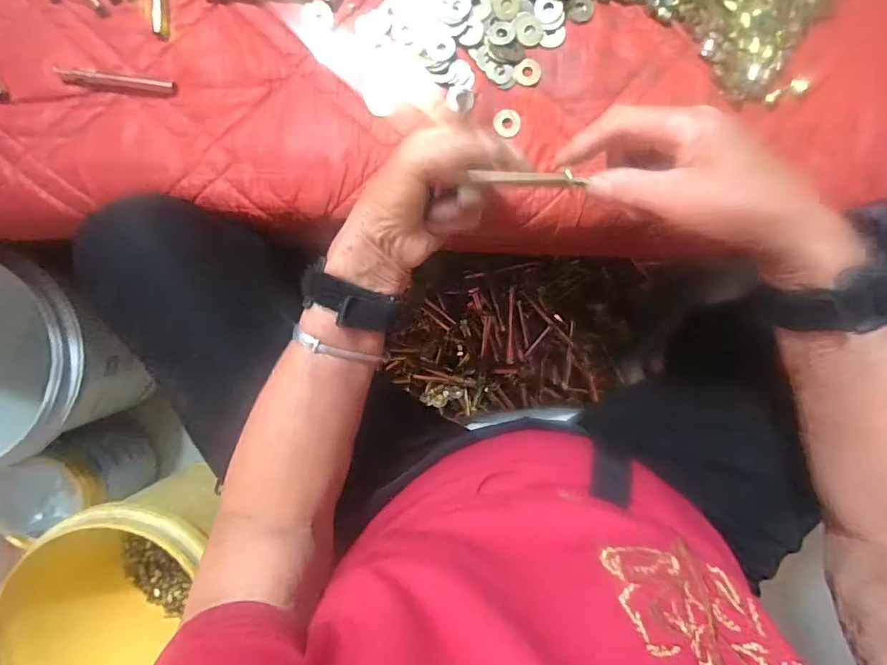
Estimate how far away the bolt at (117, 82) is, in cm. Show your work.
Opposite edges: (58, 77), (177, 91)
Actual size ~ 9.5 cm
Size in the image = sqrt((177 - 58)**2 + (91 - 77)**2) = 120 px
Focal length ~ 480 px
Depth = focal length * actual size / size in the image = 480 * 9.5 / 120 = 38.0 cm
